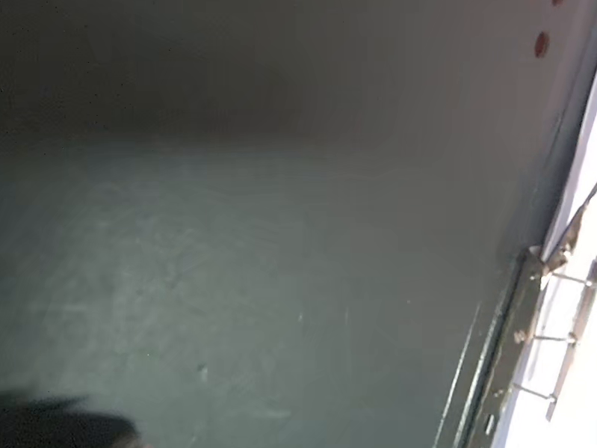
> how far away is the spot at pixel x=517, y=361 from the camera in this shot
Around 19.6 cm
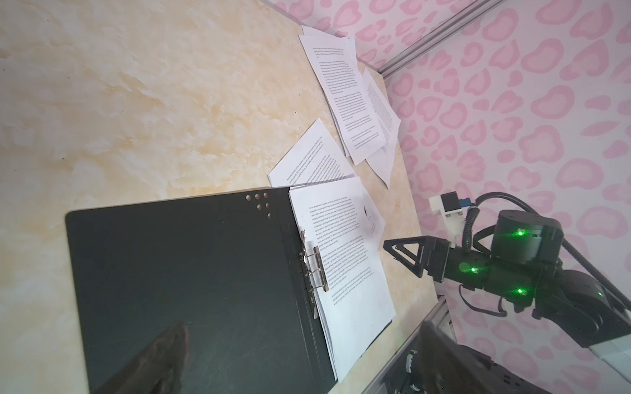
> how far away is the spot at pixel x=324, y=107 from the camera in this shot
Around 53.2 cm
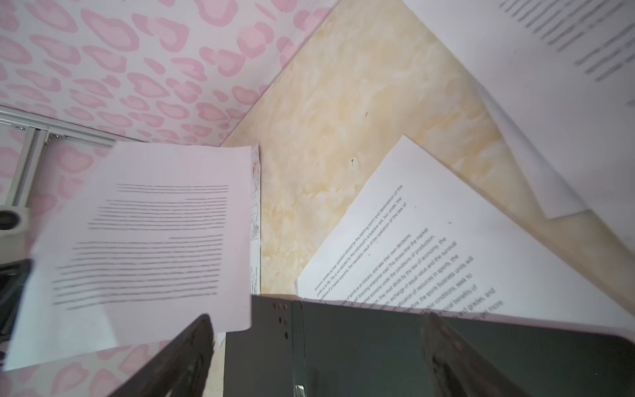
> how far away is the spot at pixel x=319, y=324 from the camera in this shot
Around 23.5 cm
